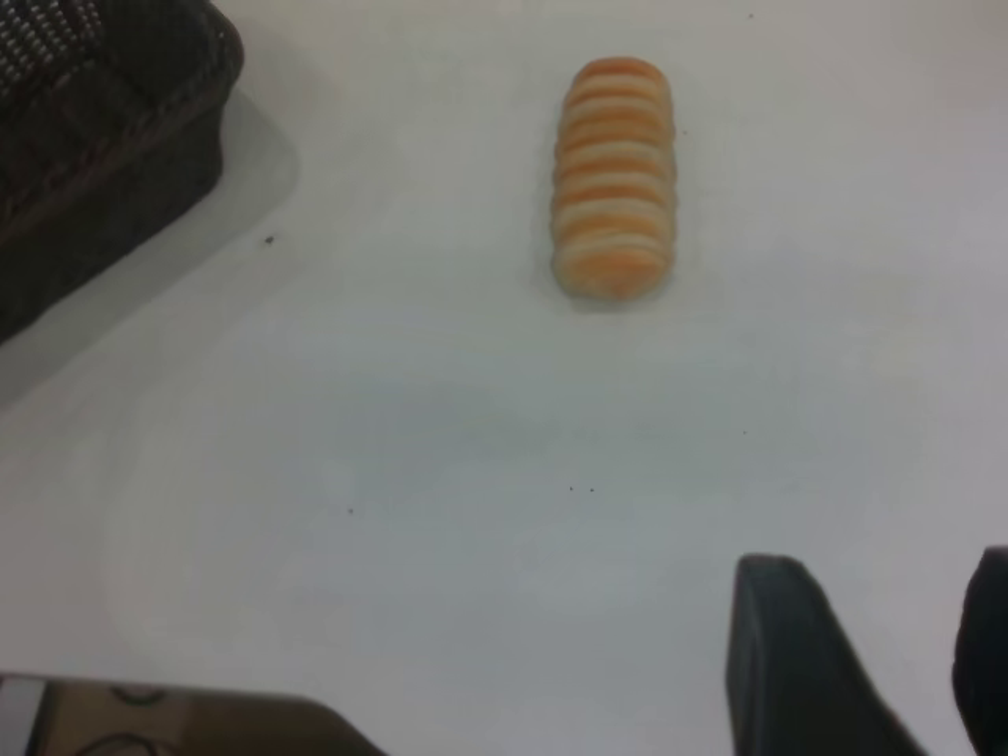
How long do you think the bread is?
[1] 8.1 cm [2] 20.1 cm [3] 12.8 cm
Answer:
[3] 12.8 cm
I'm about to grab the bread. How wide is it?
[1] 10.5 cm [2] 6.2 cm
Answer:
[2] 6.2 cm
